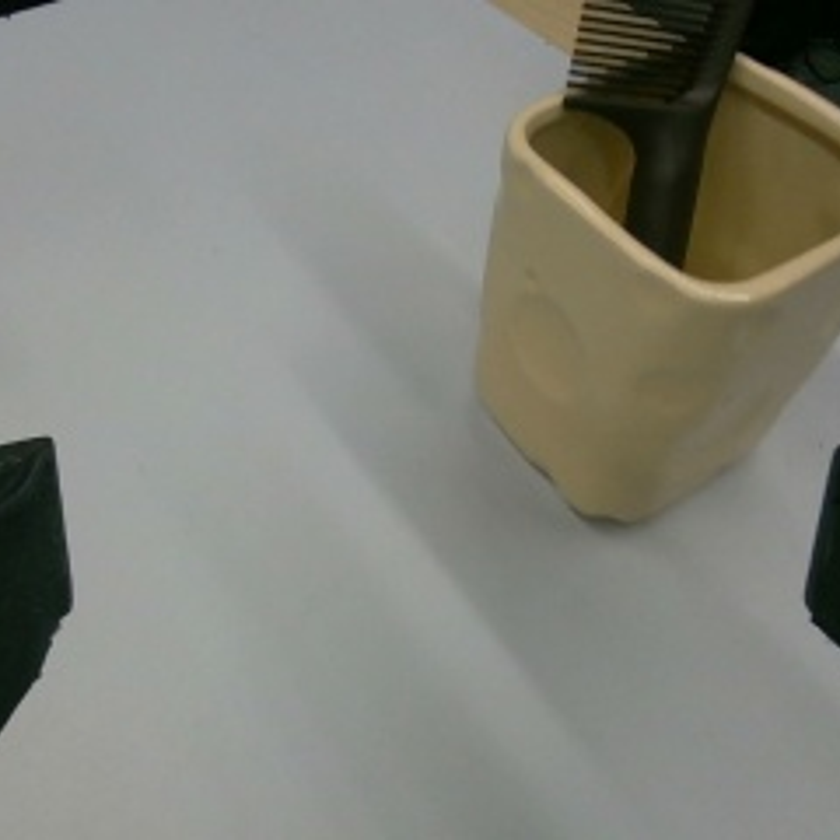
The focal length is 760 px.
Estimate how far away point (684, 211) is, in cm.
21.4
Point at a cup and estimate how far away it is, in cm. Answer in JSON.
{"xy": [680, 330], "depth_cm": 16.7}
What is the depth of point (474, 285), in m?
0.314
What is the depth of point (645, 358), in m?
0.179
